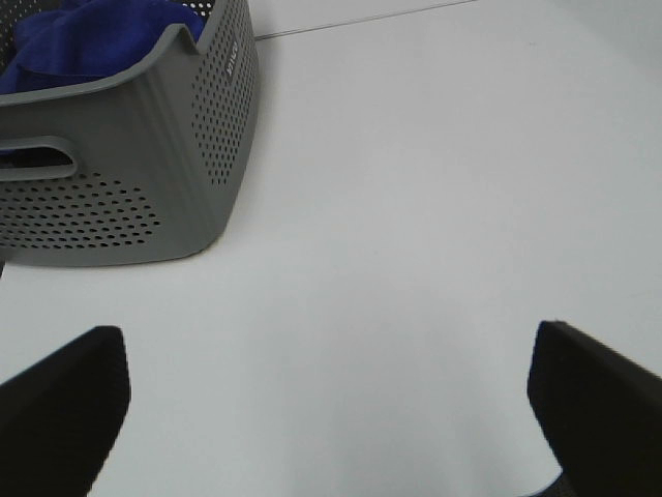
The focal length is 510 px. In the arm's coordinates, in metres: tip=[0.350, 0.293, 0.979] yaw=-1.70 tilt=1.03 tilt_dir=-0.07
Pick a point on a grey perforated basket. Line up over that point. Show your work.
Grey perforated basket: pixel (196, 155)
Spot straight below the gripper: below the image
Offset right in the image ≈ -0.112 m
Offset up in the image ≈ 0.235 m
Image right, in the arm's axes = (cos(yaw), sin(yaw)) = (cos(-1.70), sin(-1.70)) = (-0.129, -0.992)
Image up, in the arm's axes = (-sin(yaw), cos(yaw)) = (0.992, -0.129)
Move = offset right × image right + offset up × image up = -0.112 × (-0.129, -0.992) + 0.235 × (0.992, -0.129) = (0.248, 0.081) m
Goal = tip + move = (0.350, 0.293) + (0.248, 0.081) = (0.598, 0.374) m
Length of the move = √(0.248² + 0.081²) = 0.261 m
Lined up before the move (within 0.02 m)? 0.261 ≥ 0.02, so no
